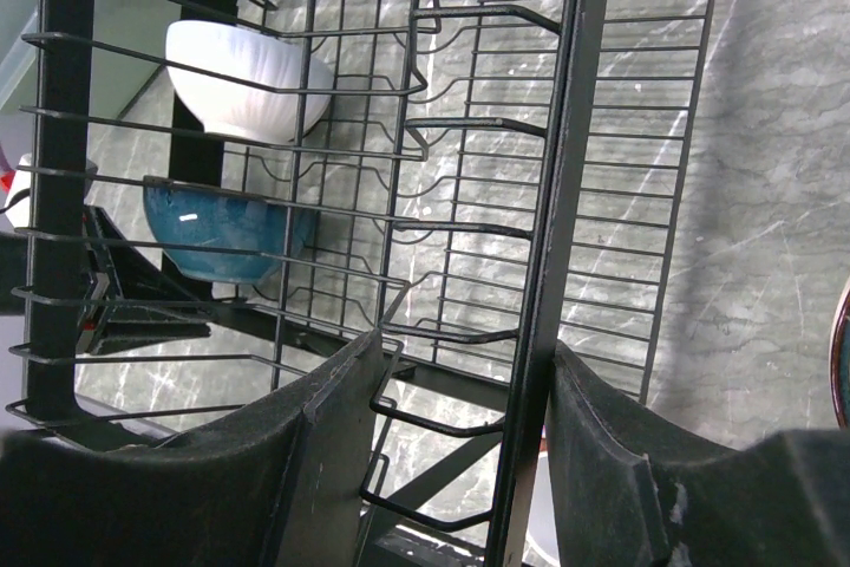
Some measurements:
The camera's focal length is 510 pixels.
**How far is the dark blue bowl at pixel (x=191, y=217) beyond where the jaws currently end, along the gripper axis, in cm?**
17.6

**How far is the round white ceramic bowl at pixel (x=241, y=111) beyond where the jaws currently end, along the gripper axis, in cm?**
23.4

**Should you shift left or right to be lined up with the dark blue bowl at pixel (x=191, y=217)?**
left

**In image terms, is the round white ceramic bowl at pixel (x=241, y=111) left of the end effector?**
yes

